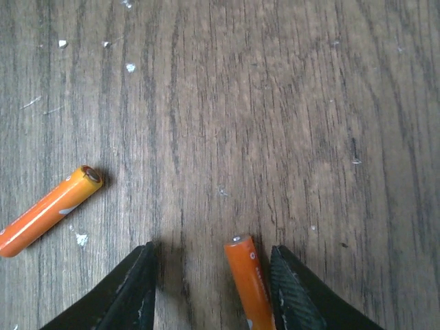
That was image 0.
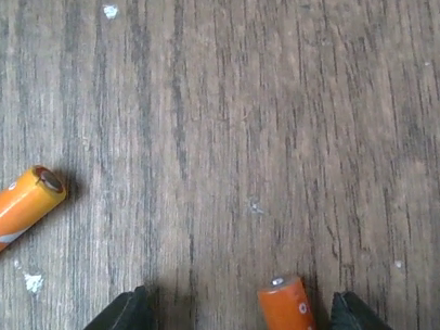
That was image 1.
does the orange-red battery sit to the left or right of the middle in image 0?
left
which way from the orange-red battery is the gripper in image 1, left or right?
right
